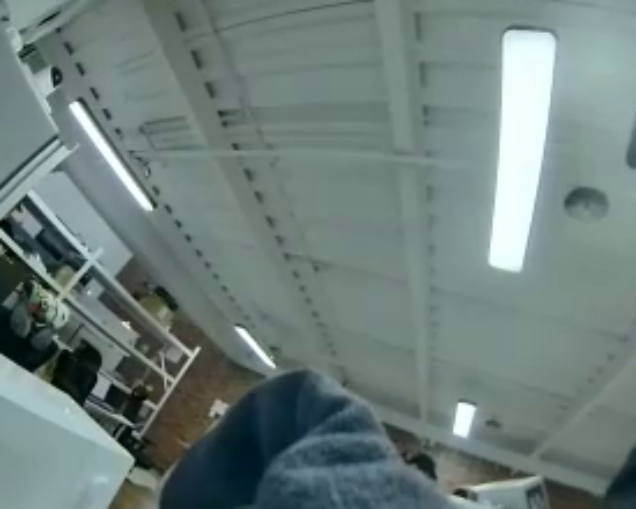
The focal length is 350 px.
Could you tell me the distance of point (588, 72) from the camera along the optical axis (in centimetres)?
115.9

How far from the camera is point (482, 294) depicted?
93.68 inches

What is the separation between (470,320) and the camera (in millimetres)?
2633

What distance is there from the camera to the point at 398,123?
1.645 m

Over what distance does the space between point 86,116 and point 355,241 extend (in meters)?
2.270

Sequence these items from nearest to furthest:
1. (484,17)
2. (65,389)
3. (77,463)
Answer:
(77,463) < (484,17) < (65,389)

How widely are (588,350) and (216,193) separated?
3328 millimetres

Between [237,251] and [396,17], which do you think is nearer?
[396,17]

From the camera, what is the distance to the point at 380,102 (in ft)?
5.879

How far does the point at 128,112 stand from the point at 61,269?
4.978 feet

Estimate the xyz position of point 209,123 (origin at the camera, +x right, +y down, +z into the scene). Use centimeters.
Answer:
(-74.3, -91.3, 237.7)

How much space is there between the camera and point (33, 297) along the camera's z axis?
158.7 centimetres

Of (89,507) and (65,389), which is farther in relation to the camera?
(65,389)

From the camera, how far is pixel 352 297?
10.770ft

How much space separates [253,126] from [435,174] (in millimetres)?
1238

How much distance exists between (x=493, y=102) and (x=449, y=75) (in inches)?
9.24

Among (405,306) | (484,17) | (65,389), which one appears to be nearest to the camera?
(484,17)

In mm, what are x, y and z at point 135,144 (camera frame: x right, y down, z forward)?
(-1724, -1089, 3180)

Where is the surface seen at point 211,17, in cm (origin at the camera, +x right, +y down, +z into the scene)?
(-60.9, -137.9, 186.7)

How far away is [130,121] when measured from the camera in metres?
2.938

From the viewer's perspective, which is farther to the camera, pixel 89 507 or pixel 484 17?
pixel 484 17

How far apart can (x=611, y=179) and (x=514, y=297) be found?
42.87 inches

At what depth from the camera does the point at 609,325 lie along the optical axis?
6.202 feet
